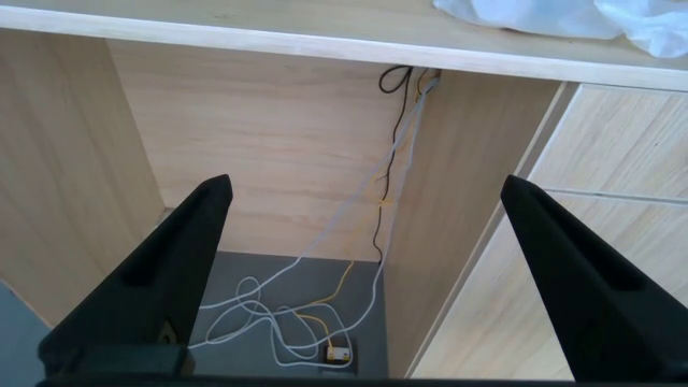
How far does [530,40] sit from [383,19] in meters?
0.130

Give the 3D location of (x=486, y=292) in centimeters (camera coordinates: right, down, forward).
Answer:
(22.9, 15.0, 58.1)

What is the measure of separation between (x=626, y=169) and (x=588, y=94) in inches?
3.84

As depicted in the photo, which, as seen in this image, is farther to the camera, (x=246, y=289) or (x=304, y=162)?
(x=246, y=289)

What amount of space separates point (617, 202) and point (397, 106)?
57.9cm

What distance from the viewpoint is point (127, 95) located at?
0.897 m

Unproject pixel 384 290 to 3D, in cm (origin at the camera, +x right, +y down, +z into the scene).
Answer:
(13.8, 31.0, 123.3)

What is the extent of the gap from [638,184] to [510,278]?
0.222m

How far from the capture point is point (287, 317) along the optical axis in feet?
3.799

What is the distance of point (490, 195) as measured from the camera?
509mm

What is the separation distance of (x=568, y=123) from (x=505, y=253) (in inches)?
8.31

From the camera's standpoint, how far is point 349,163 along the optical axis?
1029 millimetres

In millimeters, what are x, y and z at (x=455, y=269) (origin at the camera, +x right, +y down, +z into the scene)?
(189, 118, 615)

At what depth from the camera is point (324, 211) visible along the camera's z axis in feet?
3.815

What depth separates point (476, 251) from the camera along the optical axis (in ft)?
1.772

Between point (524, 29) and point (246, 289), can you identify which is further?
point (246, 289)

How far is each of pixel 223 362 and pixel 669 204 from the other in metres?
1.084

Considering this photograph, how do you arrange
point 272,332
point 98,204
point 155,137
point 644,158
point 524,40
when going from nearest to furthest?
1. point 524,40
2. point 644,158
3. point 98,204
4. point 155,137
5. point 272,332

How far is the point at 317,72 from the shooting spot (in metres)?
0.852

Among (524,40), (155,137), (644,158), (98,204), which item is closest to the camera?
(524,40)

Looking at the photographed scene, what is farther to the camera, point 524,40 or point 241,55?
point 241,55

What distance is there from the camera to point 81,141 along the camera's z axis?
76.2 cm

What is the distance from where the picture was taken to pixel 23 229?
2.102ft
